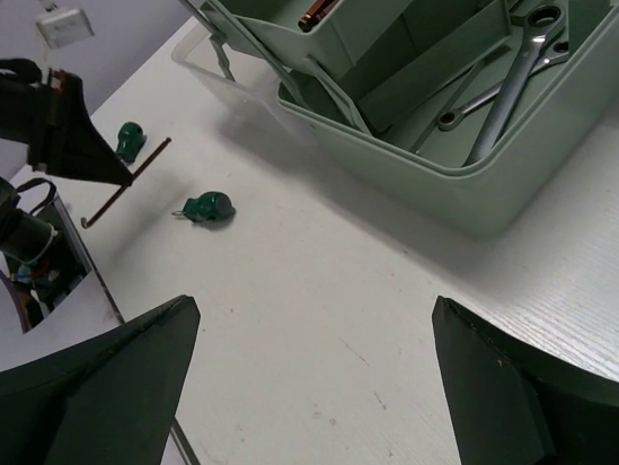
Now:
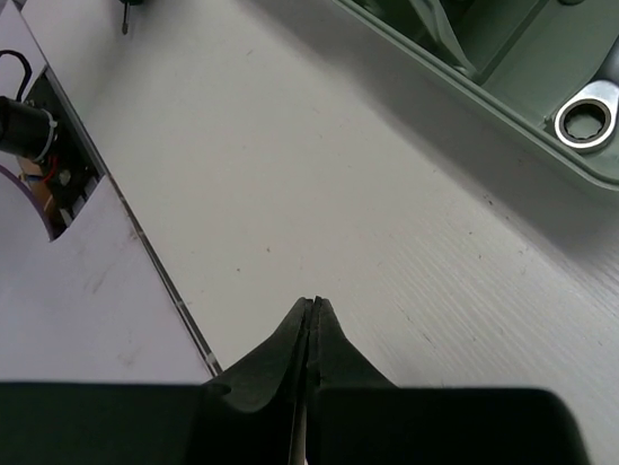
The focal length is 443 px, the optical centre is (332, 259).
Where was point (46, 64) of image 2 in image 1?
[57, 196]
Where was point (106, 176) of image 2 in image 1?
[93, 272]
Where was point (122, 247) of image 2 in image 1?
[96, 327]
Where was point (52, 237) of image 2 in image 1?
[26, 330]
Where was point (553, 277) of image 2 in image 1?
[454, 296]
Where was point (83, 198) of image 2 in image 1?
[66, 292]
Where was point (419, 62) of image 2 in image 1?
[342, 134]
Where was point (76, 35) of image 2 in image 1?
hidden
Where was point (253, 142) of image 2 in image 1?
[226, 233]
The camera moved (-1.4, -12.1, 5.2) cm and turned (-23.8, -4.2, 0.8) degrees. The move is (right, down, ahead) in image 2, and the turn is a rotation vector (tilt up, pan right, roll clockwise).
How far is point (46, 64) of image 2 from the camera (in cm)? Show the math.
Match in image 1: (57, 196)
Lens distortion: small
Without the rotation = (57, 196) rotated by (23.8, 4.2, -0.8) degrees = (59, -4)
Shift in y = -4 - 64 = -68 px
Pixels from centre = -4 - 259 = -263 px
Depth = (focal length * move down - pixels from centre * move ahead) / shift = (443 * (-12.1) - (-263) * 5.2) / (-68) = (-5360.3 - (-1367.6)) / (-68) = -3992.7 / (-68) = 58.7 cm
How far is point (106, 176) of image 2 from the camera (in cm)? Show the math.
Match in image 1: (93, 272)
Lens distortion: small
Without the rotation = (93, 272) rotated by (23.8, 4.2, -0.8) degrees = (117, 85)
Shift in y = 85 - 176 = -91 px
Pixels from centre = 85 - 259 = -174 px
Depth = (focal length * move down - pixels from centre * move ahead) / shift = (443 * (-12.1) - (-174) * 5.2) / (-91) = (-5360.3 - (-904.8)) / (-91) = -4455.5 / (-91) = 49.0 cm
